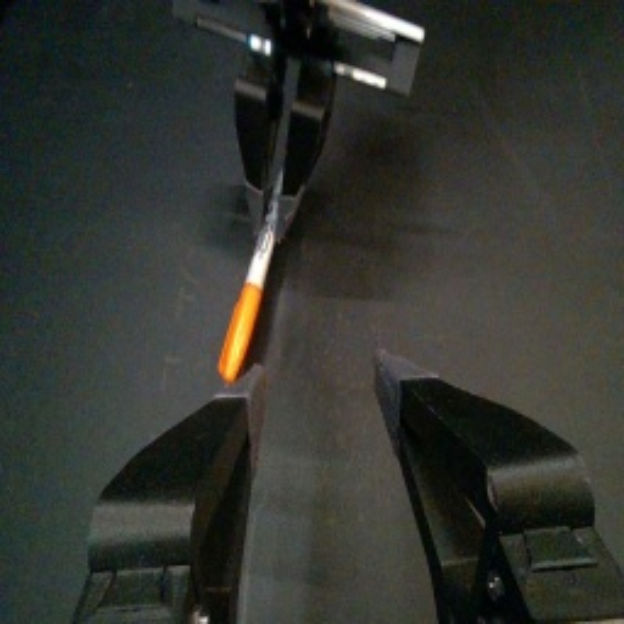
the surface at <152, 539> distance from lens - 0.060 metres.
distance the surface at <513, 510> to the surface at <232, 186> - 0.256 metres.
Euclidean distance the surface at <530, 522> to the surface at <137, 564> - 0.064 metres.
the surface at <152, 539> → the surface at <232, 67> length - 0.318 metres.
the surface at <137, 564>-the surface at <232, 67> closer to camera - The surface at <137, 564>.
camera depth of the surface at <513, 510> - 0.062 metres.
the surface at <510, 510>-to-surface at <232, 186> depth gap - 0.219 metres.
